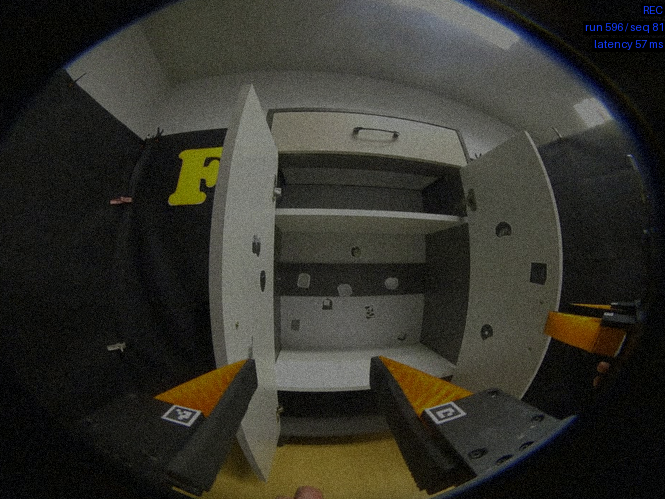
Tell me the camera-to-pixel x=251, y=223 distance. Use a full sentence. The range from the camera to pixel x=251, y=223 is 289 millimeters.
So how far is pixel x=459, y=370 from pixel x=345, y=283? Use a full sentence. The vector from pixel x=459, y=370 to pixel x=345, y=283 has a length of 481 millimeters.
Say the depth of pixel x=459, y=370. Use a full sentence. Pixel x=459, y=370 appears at a camera distance of 450 millimeters.
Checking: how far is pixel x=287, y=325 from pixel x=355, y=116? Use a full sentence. The 3D distance between pixel x=287, y=325 and pixel x=355, y=116 comes to 760 millimeters.
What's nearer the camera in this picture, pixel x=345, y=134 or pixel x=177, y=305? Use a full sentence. Looking at pixel x=345, y=134 and pixel x=177, y=305, what sits nearer the lens is pixel x=345, y=134.
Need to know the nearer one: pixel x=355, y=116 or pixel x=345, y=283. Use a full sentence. When pixel x=355, y=116 and pixel x=345, y=283 are compared by distance to the camera, the closer is pixel x=355, y=116.
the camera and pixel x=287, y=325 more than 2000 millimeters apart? no
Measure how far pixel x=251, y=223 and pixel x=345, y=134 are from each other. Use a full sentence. Measured in 3D, the distance from pixel x=251, y=223 to pixel x=345, y=134 is 373 millimeters.
